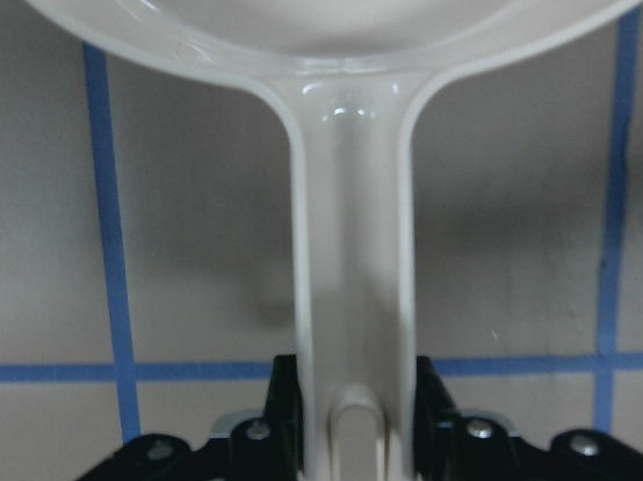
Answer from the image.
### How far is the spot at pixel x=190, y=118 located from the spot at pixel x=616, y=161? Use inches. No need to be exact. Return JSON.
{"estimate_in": 8}

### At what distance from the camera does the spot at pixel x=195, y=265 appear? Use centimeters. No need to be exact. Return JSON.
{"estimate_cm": 26}

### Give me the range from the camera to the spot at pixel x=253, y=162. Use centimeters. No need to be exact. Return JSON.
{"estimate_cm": 25}

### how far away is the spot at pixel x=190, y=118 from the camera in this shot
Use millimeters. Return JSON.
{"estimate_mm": 247}

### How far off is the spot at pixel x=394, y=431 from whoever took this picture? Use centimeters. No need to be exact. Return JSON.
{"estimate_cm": 15}

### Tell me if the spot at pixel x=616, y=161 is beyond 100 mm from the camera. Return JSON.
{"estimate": true}

